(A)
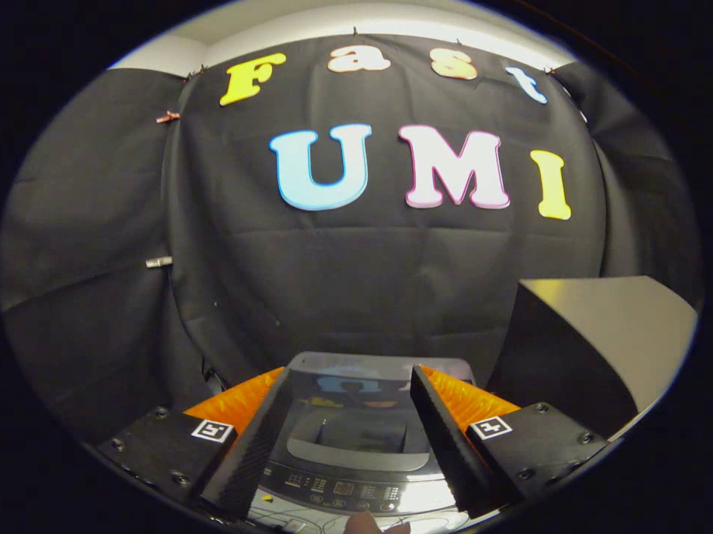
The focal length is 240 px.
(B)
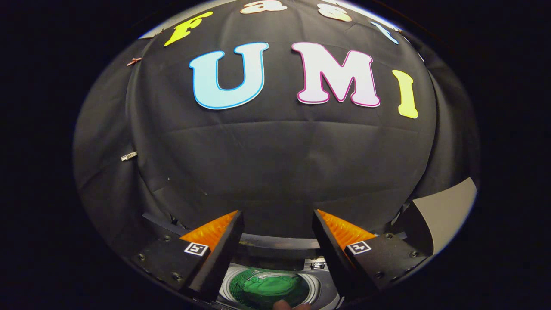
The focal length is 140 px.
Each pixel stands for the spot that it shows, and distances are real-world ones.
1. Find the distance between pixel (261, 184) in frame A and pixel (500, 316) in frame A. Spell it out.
ninety-six centimetres
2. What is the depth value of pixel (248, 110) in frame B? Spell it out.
forty-six centimetres
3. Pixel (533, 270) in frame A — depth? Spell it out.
seventy centimetres
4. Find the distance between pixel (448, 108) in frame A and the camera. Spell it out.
sixty-one centimetres
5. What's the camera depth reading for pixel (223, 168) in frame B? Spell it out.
fifty-five centimetres
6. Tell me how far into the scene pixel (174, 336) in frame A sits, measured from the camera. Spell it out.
seventy-two centimetres
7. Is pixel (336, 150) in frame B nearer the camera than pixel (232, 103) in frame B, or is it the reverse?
pixel (232, 103) in frame B
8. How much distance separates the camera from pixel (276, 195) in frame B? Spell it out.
sixty-one centimetres
